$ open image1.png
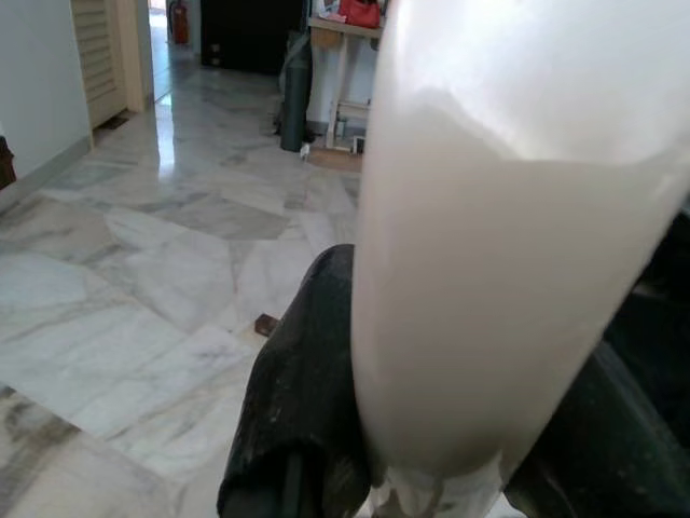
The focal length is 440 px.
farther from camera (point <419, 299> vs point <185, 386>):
point <185, 386>
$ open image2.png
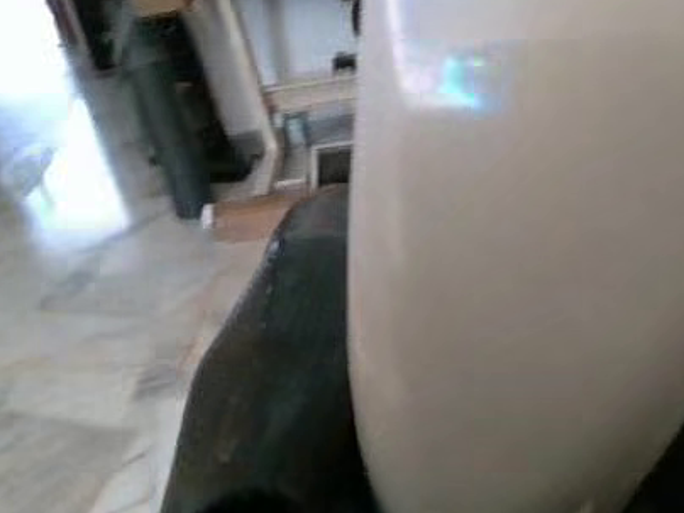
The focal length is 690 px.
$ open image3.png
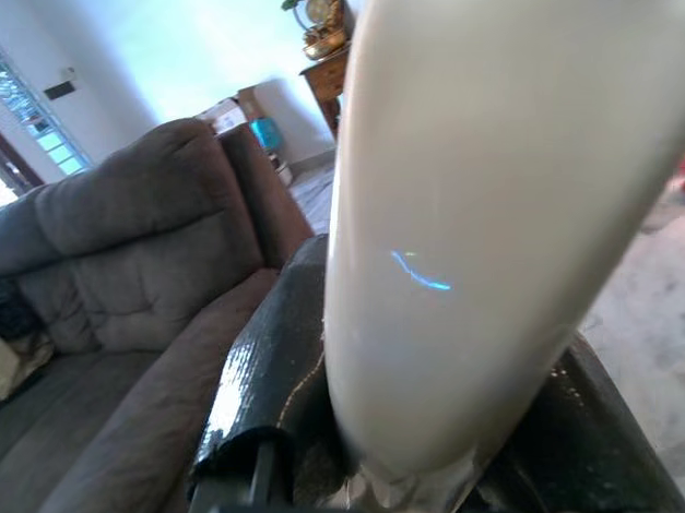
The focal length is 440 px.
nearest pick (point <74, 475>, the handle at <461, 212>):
the handle at <461, 212>
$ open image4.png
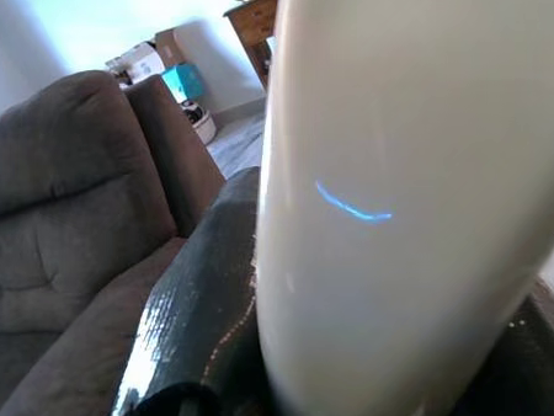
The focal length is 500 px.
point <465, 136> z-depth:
0.06 m
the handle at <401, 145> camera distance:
0.06 m
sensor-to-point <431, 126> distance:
0.06 m
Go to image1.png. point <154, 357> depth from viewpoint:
1.11 m
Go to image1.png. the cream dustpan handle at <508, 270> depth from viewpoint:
0.06 m
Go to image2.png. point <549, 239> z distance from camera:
0.05 m
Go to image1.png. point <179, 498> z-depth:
0.85 m
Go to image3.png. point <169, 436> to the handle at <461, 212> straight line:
0.90 m
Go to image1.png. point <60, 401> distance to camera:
0.97 m
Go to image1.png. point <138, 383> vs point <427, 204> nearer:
point <427, 204>
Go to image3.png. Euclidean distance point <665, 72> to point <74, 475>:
1.04 m
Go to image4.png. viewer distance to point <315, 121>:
0.07 m
